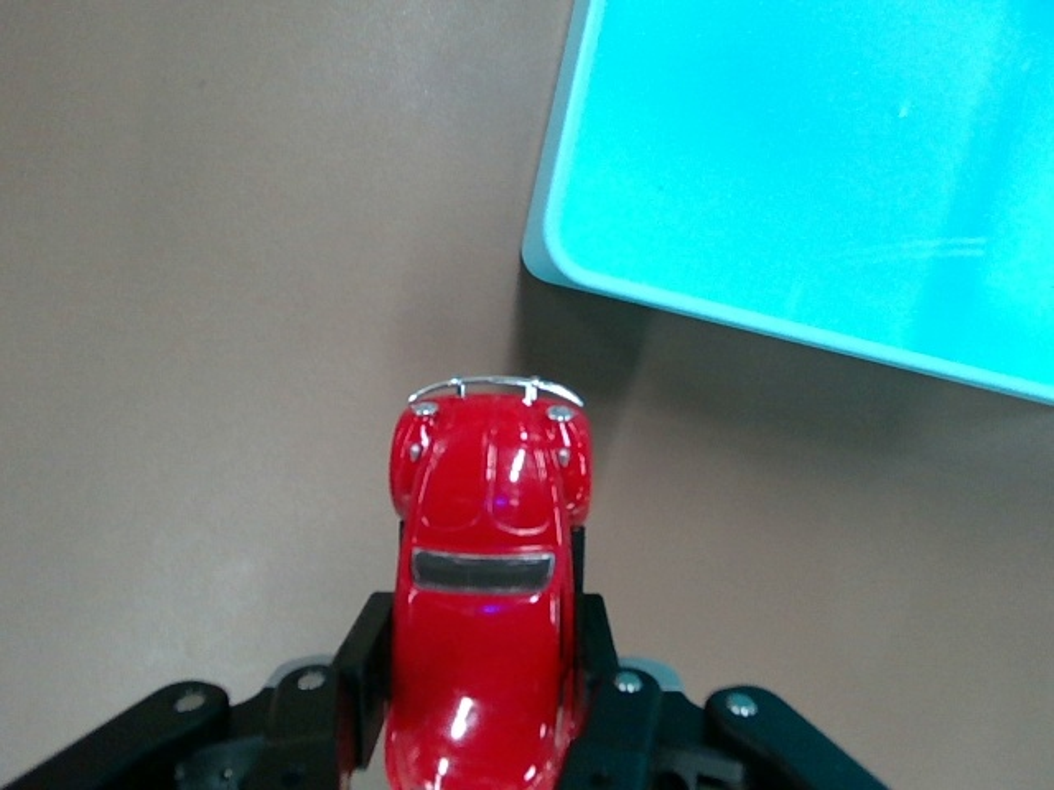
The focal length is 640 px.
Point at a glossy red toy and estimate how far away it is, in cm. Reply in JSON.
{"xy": [488, 469], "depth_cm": 13.4}
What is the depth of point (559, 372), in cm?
27.1
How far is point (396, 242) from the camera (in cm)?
25.3
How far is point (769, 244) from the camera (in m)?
0.278
